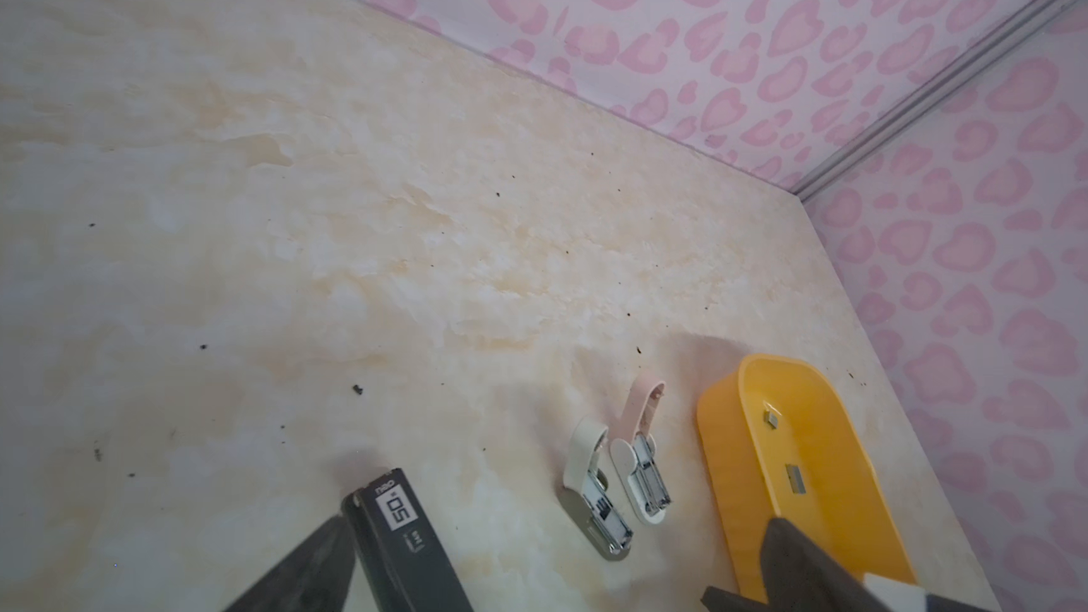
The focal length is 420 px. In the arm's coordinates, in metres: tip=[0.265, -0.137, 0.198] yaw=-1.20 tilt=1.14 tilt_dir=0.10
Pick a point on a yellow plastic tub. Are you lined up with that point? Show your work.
Yellow plastic tub: at (794, 469)
Spot straight below the gripper: (391, 580)
Error right in the image ~ 0.396 m
Error up in the image ~ 0.099 m
Image right, in the arm's axes = (cos(yaw), sin(yaw)) = (cos(-1.20), sin(-1.20)) = (0.362, -0.932)
Image up, in the arm's axes = (-sin(yaw), cos(yaw)) = (0.932, 0.362)
Move = error right * image right + error up * image up = 0.396 * (0.362, -0.932) + 0.099 * (0.932, 0.362) = (0.236, -0.333) m
Target = tip + move = (0.265, -0.137) + (0.236, -0.333) = (0.501, -0.470) m
Distance to move = sqrt(0.236**2 + (-0.333)**2) = 0.408 m
Lined up (within 0.02 m)? 0.408 >= 0.02, so no
